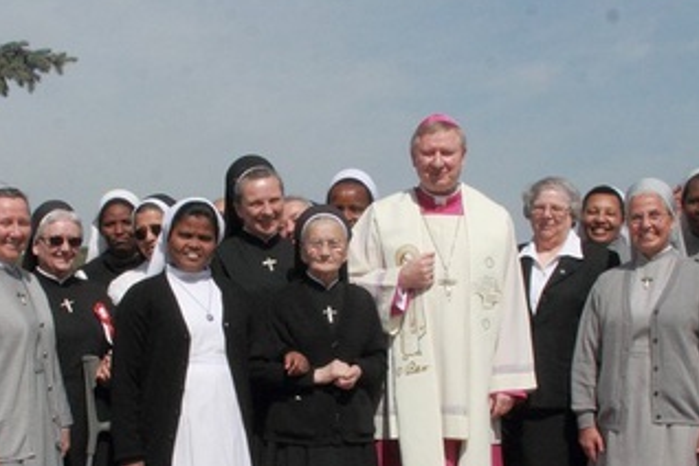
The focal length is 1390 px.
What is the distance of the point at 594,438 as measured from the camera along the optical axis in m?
6.70

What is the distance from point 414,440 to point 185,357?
123 centimetres

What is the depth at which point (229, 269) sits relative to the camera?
6.45 metres

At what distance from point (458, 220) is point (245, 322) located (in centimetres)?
125

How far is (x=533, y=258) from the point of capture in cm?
728

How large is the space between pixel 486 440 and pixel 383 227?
114 centimetres

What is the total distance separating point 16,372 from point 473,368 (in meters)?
2.18

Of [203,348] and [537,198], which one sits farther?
[537,198]

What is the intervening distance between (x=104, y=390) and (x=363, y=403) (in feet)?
4.06

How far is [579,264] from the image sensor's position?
713 cm

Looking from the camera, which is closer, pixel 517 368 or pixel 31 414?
pixel 31 414

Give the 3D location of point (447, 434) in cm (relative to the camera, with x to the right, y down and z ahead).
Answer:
(46, 95, 653)

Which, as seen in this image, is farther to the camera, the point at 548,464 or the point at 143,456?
the point at 548,464

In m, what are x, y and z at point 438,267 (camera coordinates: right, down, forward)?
(0.42, 0.17, 6.67)

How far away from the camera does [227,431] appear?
5.96 meters

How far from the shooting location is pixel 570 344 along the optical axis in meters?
7.00

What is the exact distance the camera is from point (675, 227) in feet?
22.3

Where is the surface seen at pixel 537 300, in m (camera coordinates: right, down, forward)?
(0.96, 0.35, 7.12)

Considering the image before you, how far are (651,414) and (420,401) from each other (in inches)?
43.0

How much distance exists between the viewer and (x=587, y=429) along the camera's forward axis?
672 cm

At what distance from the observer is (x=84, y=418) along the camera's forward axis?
6.32 metres
